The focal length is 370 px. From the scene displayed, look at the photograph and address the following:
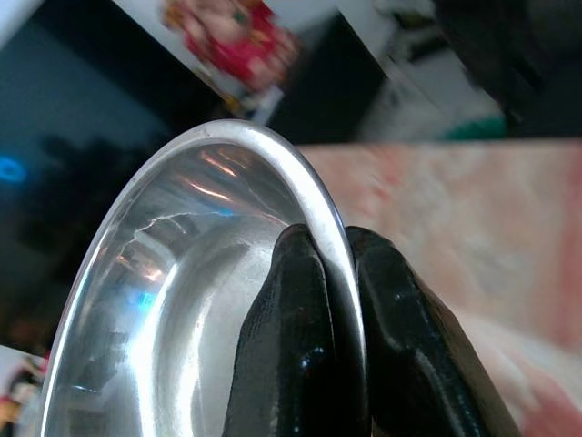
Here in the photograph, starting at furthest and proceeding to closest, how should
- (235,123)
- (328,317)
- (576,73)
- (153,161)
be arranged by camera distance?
(576,73), (153,161), (235,123), (328,317)

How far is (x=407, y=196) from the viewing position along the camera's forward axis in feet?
1.13

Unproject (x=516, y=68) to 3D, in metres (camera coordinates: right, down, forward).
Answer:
(0.551, -0.358, 0.891)

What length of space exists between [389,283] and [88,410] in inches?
6.59

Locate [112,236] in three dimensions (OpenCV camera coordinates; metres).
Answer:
(-0.083, 0.010, 0.168)

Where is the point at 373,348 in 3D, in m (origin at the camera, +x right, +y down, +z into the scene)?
(0.014, 0.022, 0.062)

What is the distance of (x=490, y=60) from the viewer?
3.095ft

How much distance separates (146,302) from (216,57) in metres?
1.27

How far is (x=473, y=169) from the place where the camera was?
1.013ft

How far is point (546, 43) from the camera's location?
87.1 centimetres

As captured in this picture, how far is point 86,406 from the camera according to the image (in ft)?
0.55

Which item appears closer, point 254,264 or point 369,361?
point 369,361

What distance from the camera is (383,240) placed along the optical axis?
7.8 centimetres

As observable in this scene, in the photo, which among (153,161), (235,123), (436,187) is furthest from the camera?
(436,187)

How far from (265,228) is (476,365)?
0.10 metres

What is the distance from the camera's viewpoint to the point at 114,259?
17.3cm

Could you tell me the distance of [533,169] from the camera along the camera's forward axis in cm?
27.0

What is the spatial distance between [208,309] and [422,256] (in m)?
0.19

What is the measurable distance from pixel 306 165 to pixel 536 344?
0.20 meters

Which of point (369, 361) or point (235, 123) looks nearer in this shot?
point (369, 361)

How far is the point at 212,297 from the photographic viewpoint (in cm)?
16.4

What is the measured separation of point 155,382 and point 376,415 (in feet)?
0.45

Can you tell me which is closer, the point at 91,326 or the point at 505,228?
the point at 91,326
